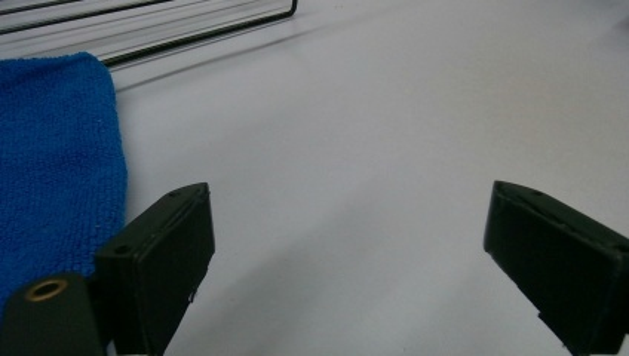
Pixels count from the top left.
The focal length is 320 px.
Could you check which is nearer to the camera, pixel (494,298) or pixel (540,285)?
Pixel (540,285).
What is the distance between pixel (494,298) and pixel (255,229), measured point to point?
0.115 m.
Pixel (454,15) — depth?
0.309 m.
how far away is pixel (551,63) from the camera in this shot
0.280 m.
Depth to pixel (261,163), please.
0.175 m.
